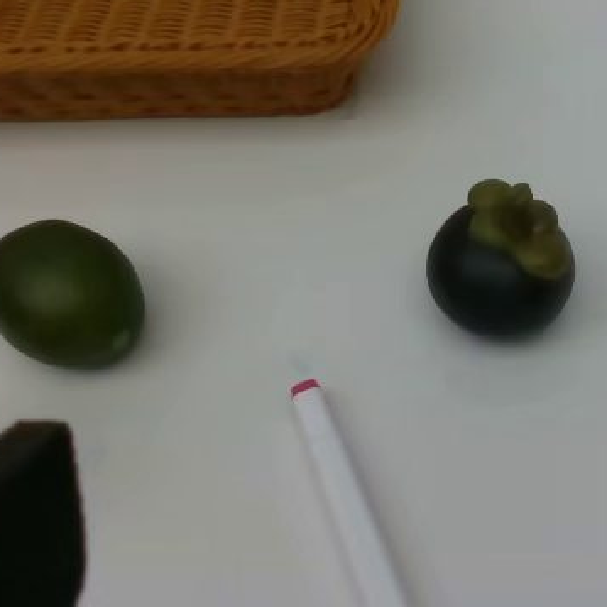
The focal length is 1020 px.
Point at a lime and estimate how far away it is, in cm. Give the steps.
Location: (60, 289)
Edge pixels: (63, 222), (63, 366)
Size in the image = 366 − 222 = 144 px
Real size ≈ 5.9 cm
Distance = focal length × real size ÷ size in the image = 1020 × 5.9 ÷ 144 = 41.8 cm
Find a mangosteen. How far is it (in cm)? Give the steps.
Location: (499, 259)
Edge pixels: (457, 324), (551, 206)
Size in the image = √((551 − 457)² + (324 − 206)²) = 151 px
Real size ≈ 6.2 cm
Distance = focal length × real size ÷ size in the image = 1020 × 6.2 ÷ 151 = 41.9 cm
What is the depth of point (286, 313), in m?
0.455
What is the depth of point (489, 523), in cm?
38.4
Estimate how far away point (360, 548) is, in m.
0.366
